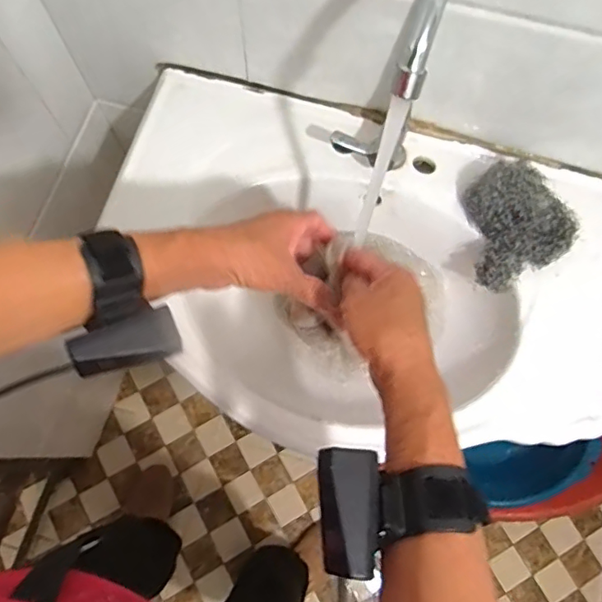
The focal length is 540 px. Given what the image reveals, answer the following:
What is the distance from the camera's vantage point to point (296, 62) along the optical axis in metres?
0.625

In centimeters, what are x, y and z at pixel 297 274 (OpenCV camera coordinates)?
(-0.3, -2.1, 43.3)

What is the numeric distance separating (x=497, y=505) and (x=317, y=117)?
918 mm

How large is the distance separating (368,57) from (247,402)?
15.41 inches

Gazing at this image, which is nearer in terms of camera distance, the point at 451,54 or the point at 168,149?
the point at 451,54

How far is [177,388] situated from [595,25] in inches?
43.05

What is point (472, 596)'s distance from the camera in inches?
10.99

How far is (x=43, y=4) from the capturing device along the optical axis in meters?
0.675

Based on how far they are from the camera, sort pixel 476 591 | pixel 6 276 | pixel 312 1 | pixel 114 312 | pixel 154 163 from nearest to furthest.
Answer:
pixel 476 591 → pixel 6 276 → pixel 114 312 → pixel 312 1 → pixel 154 163

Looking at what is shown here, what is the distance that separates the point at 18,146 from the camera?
2.157 feet

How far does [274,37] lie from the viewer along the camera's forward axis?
59.4cm

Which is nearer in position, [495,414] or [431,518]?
[431,518]

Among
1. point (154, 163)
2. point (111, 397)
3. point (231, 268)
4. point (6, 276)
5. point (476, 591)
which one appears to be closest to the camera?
point (476, 591)

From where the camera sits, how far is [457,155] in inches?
26.45

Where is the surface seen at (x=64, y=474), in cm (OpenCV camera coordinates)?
(-53.6, 39.3, 123.2)

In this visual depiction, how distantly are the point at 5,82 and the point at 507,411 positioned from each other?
664 millimetres

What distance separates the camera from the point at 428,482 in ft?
1.028

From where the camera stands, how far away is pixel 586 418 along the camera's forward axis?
0.571 metres

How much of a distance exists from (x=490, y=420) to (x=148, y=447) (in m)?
0.917

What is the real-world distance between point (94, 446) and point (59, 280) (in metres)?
1.000

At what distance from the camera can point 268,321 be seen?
684 mm

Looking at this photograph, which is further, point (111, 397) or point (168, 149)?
point (111, 397)

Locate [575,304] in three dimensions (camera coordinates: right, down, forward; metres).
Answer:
(0.311, 0.004, 0.615)
